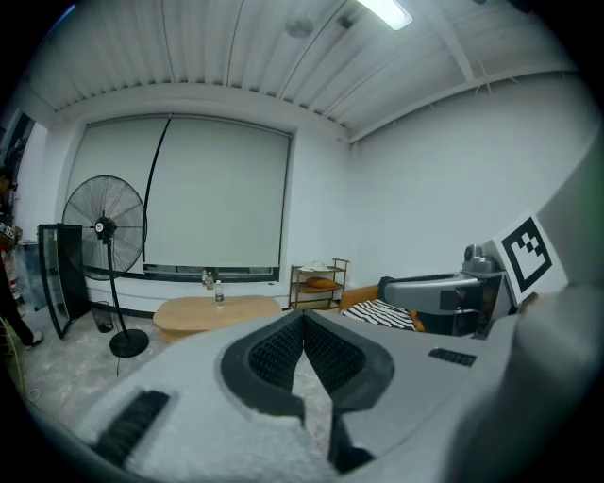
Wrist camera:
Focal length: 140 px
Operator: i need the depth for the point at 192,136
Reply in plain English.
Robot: The point at 192,136 appears at a camera distance of 130.0 centimetres.
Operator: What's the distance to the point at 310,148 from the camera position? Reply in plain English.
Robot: The depth of the point at 310,148 is 183.5 centimetres.
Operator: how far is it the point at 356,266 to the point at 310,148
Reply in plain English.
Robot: distance from the point at 356,266 to the point at 310,148 is roughly 188.1 centimetres
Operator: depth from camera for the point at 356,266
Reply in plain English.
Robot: In this image, the depth of the point at 356,266 is roughly 209.0 centimetres.
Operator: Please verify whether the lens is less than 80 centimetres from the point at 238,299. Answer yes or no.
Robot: No.
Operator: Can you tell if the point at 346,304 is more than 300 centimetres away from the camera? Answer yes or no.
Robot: No.
